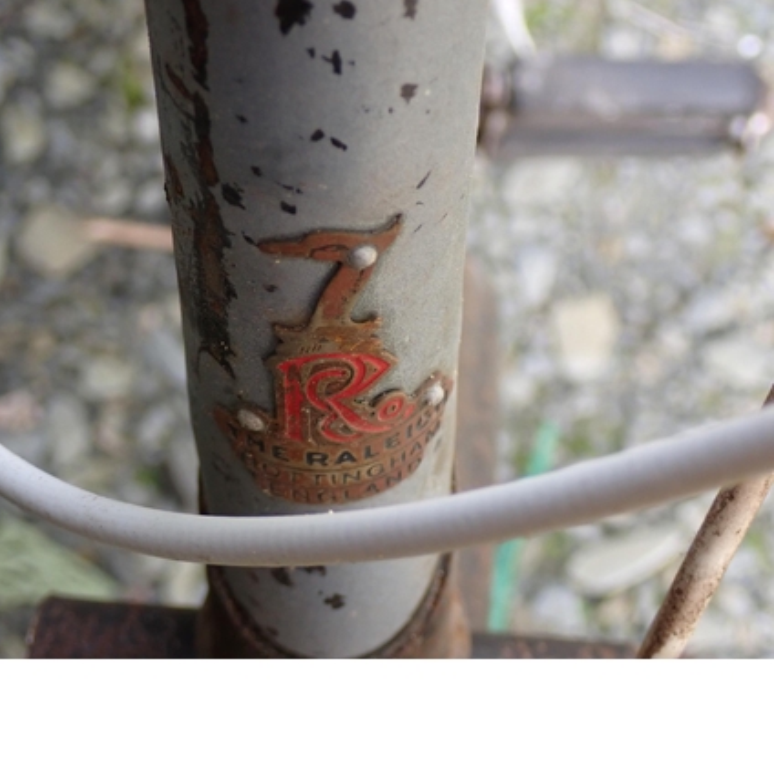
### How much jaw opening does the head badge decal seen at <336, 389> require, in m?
It measures about 0.030 m.

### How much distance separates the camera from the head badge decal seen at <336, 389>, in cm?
Looks like 19.4 cm.

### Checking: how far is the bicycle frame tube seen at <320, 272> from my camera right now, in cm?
Around 18.1 cm.

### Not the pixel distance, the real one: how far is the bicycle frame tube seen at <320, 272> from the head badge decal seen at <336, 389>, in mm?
Around 20 mm.

